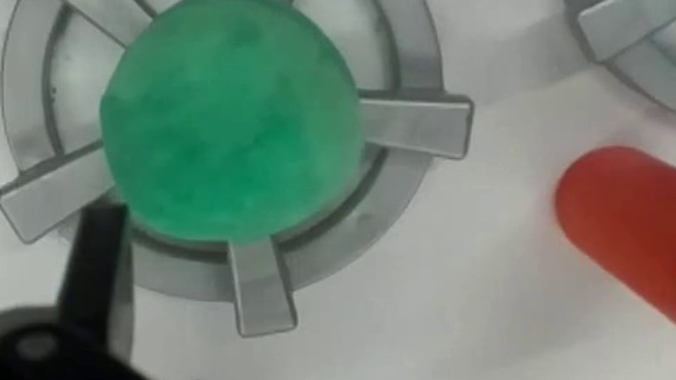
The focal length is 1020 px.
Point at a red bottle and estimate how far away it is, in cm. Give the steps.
Position in the image: (626, 228)
Endpoints: (611, 274), (663, 164)
Size in the image = √((663 - 611)² + (274 - 164)²) = 122 px
Actual size ≈ 3.3 cm
Depth = focal length · actual size / size in the image = 1020 · 3.3 / 122 = 27.6 cm
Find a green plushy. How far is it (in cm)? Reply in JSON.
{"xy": [232, 113], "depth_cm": 26.9}
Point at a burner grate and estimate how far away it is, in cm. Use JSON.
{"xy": [418, 122], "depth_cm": 28.6}
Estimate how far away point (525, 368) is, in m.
0.321
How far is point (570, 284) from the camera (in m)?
0.315
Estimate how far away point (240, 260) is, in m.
0.295
